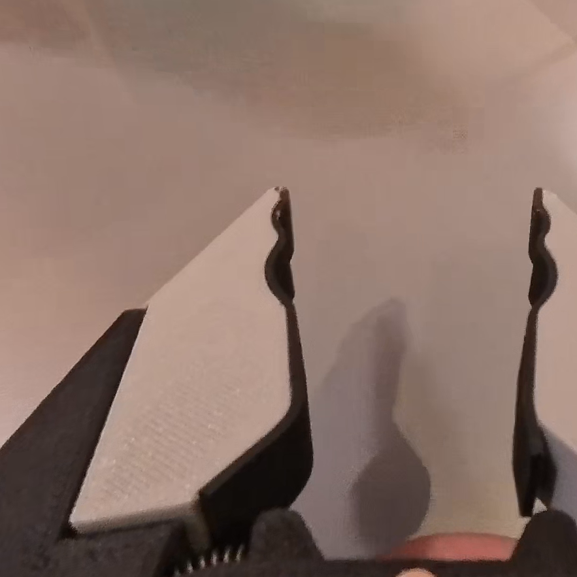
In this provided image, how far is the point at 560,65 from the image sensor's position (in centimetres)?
28.4

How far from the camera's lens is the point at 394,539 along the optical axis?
163 millimetres

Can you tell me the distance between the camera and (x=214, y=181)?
0.235 meters

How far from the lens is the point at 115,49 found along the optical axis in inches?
10.93

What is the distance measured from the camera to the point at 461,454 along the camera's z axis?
0.569 ft

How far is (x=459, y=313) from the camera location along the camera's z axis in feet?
0.656

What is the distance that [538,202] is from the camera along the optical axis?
4.50 inches

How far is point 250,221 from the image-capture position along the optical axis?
120mm

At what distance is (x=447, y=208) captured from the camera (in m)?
0.227
